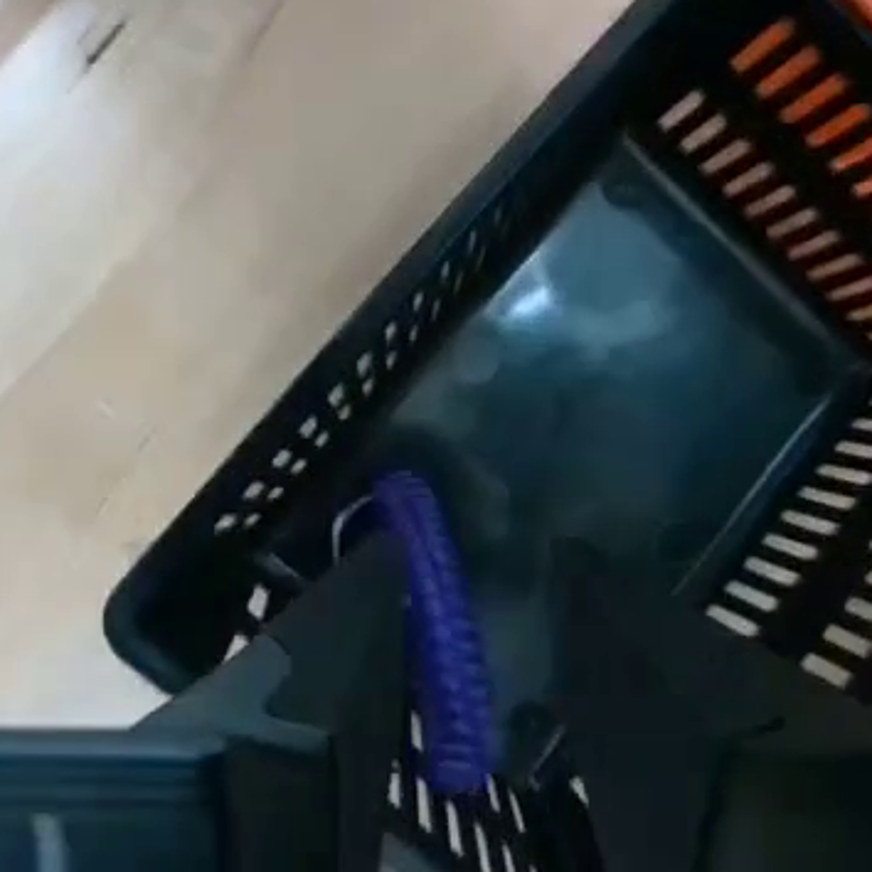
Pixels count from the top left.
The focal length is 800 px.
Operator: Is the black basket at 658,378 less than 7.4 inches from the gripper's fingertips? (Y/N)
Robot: Y.
